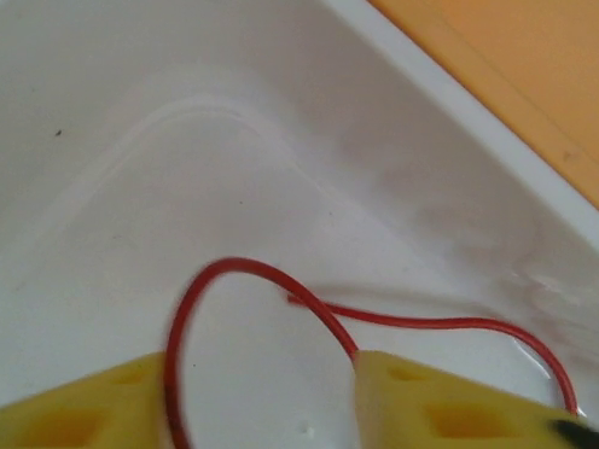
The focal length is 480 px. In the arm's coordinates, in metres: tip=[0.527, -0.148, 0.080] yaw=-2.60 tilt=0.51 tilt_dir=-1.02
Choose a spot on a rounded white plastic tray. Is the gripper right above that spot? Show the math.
Rounded white plastic tray: at (160, 97)
Spot straight below the gripper: (267, 323)
Gap right in the image ~ -0.031 m
Gap up in the image ~ 0.067 m
Image right, in the arm's axes = (cos(yaw), sin(yaw)) = (cos(-2.60), sin(-2.60)) = (-0.857, -0.516)
Image up, in the arm's axes = (-sin(yaw), cos(yaw)) = (0.516, -0.857)
Move = gap right * image right + gap up * image up = -0.031 * (-0.857, -0.516) + 0.067 * (0.516, -0.857) = (0.061, -0.041) m
Goal = tip + move = (0.527, -0.148) + (0.061, -0.041) = (0.588, -0.189) m
Distance to move = sqrt(0.061**2 + (-0.041)**2) = 0.073 m
Lined up (within 0.02 m)? 0.073 >= 0.02, so no
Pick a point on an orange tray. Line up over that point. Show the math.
Orange tray: at (522, 0)
Spot straight below the gripper: (267, 323)
Gap right in the image ~ 0.080 m
Gap up in the image ~ 0.099 m
Image right, in the arm's axes = (cos(yaw), sin(yaw)) = (cos(-2.60), sin(-2.60)) = (-0.857, -0.516)
Image up, in the arm's axes = (-sin(yaw), cos(yaw)) = (0.516, -0.857)
Move = gap right * image right + gap up * image up = 0.080 * (-0.857, -0.516) + 0.099 * (0.516, -0.857) = (-0.017, -0.126) m
Goal = tip + move = (0.527, -0.148) + (-0.017, -0.126) = (0.510, -0.274) m
Distance to move = sqrt((-0.017)**2 + (-0.126)**2) = 0.127 m
Lined up already (within 0.02 m)? 0.127 >= 0.02, so no
